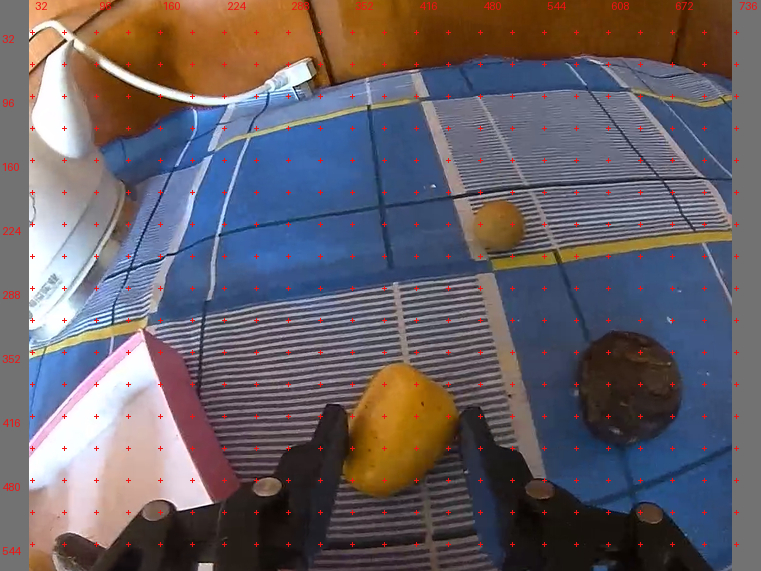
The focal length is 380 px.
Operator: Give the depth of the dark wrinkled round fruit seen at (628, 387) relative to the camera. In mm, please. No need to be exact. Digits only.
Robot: 105
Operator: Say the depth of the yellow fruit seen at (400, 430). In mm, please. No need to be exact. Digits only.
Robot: 106
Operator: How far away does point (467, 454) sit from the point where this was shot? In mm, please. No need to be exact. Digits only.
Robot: 97
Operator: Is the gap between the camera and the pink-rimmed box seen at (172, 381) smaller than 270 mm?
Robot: Yes.
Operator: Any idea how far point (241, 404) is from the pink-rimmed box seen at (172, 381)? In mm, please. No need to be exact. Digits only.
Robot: 31
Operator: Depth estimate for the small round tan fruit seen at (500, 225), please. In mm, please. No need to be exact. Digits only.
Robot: 159
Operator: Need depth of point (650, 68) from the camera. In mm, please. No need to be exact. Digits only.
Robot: 260
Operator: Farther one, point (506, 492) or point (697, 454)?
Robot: point (697, 454)
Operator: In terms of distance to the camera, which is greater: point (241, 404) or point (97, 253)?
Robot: point (97, 253)
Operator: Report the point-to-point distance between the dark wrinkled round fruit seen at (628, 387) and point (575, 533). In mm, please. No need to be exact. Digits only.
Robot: 69
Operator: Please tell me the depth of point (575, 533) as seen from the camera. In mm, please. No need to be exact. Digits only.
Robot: 55
